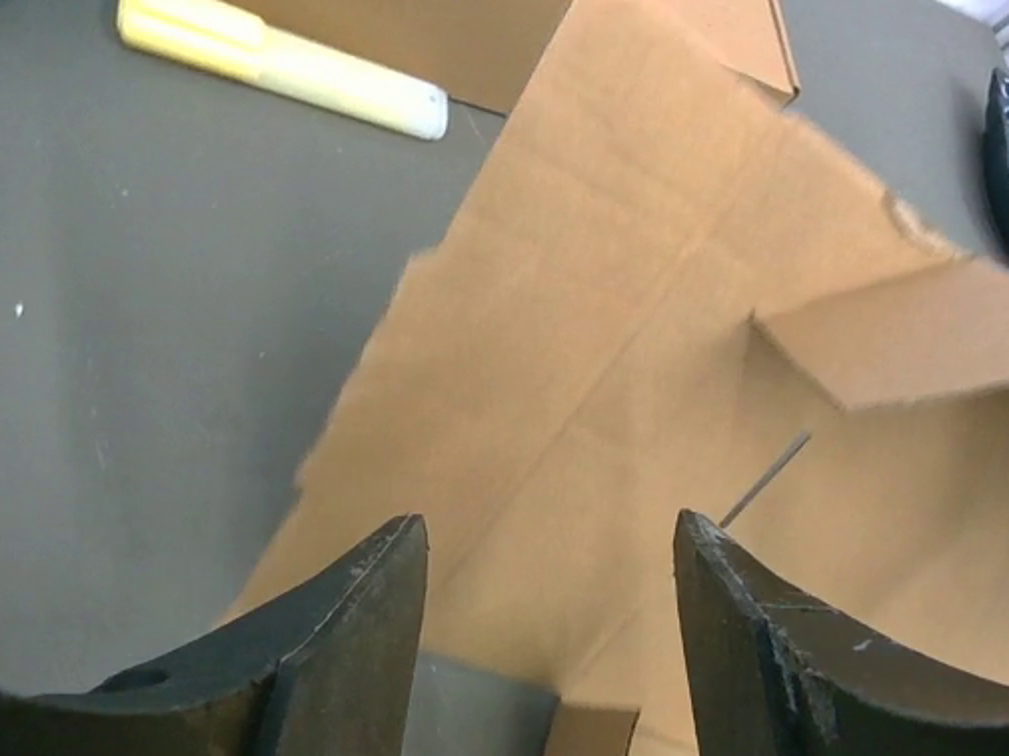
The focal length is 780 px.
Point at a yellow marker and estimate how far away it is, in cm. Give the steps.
Location: (186, 27)
Edges: (120, 3), (447, 108)
Size in the image = √((447 - 120)² + (108 - 3)²) = 343 px
Actual size ≈ 11.7 cm
Depth = focal length × actual size / size in the image = 780 × 11.7 / 343 = 26.6 cm
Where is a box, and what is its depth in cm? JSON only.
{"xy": [458, 21], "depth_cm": 29.9}
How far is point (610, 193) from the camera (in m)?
0.162
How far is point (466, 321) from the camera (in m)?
0.171
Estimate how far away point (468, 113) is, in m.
0.337
